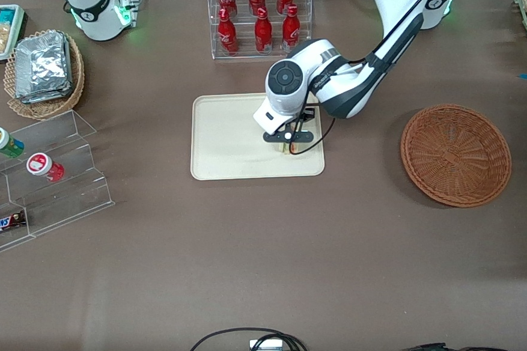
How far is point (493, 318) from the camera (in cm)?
94.2
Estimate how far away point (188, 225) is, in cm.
106.0
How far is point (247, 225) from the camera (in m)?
1.054
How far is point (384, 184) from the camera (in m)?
1.082
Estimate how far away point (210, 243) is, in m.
1.039
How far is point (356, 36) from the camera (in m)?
1.261
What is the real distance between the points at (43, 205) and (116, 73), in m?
0.448
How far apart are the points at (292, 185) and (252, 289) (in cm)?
28.7
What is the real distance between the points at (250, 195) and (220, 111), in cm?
27.4
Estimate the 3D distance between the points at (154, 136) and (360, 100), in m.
0.645
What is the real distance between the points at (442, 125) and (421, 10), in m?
0.524
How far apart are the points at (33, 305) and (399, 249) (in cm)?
93.8
